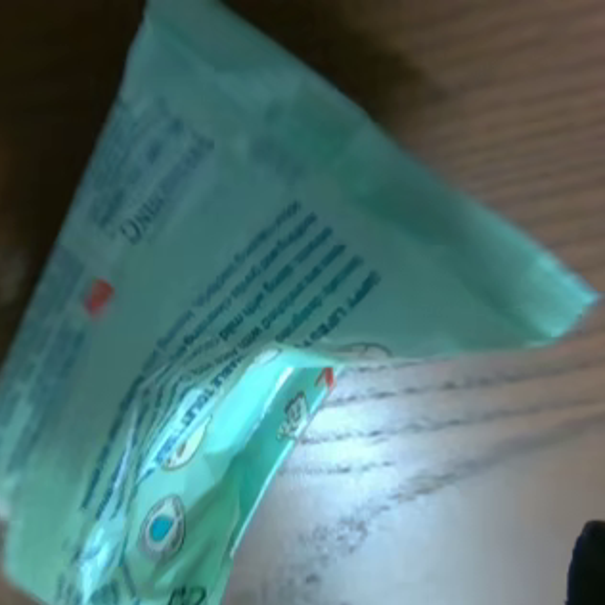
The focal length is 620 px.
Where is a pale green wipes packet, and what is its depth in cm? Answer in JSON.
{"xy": [272, 255], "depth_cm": 9.2}
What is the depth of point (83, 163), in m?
0.12
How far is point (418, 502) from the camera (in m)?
0.16
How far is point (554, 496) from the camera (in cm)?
15.8
